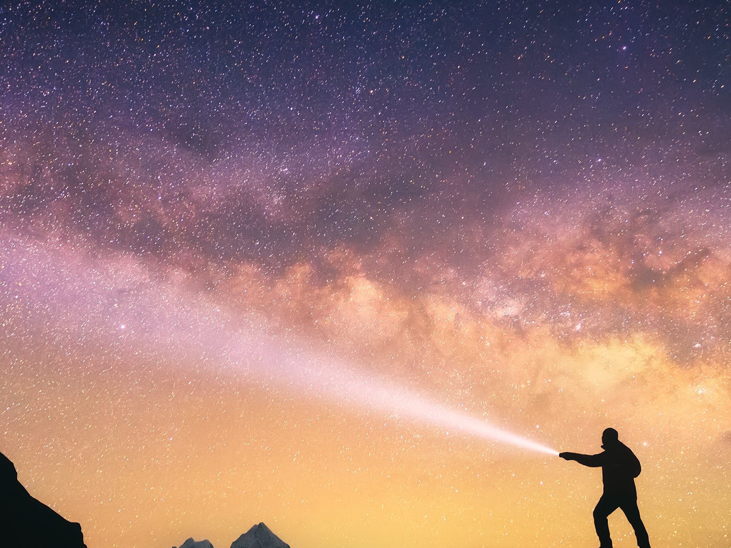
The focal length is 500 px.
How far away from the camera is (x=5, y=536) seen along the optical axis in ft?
95.1

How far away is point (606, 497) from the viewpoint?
13.2 m

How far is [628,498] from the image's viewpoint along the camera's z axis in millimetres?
13049

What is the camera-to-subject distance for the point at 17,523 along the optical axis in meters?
30.7
